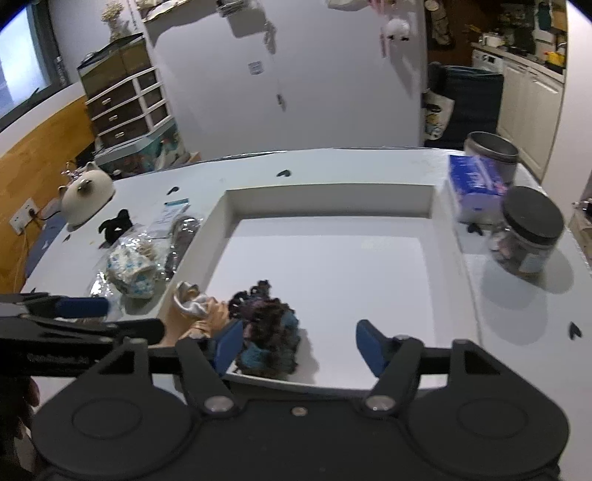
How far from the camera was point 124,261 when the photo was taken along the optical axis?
328 mm

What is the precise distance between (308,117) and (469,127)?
0.75 m

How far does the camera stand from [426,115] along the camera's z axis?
1.01 metres

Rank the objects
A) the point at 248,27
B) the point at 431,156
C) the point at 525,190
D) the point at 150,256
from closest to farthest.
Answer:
the point at 525,190 < the point at 150,256 < the point at 431,156 < the point at 248,27

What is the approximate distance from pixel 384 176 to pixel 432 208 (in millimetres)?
128

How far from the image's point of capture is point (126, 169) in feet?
3.30

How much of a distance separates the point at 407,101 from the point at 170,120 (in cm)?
108.5

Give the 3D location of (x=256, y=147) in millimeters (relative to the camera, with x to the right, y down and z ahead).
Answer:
(-211, -520, 1222)

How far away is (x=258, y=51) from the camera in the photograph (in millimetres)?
872

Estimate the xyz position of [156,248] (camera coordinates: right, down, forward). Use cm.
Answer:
(-25.1, -1.5, 42.9)

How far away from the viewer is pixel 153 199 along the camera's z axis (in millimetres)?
549

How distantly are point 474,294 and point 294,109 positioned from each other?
1057 millimetres

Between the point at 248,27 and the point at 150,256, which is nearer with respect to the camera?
the point at 150,256

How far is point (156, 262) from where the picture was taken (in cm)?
40.5

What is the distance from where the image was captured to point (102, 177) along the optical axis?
580 mm

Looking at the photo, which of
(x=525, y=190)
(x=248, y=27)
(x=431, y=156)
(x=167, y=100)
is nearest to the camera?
(x=525, y=190)

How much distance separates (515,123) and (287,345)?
2.51 meters

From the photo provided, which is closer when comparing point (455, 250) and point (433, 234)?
point (455, 250)

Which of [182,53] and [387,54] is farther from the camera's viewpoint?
[182,53]

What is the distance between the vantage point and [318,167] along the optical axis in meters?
0.51

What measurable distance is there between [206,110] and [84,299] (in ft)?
3.96

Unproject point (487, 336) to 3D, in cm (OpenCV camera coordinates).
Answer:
(20.0, 8.5, 23.8)

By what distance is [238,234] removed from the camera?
1.343 feet
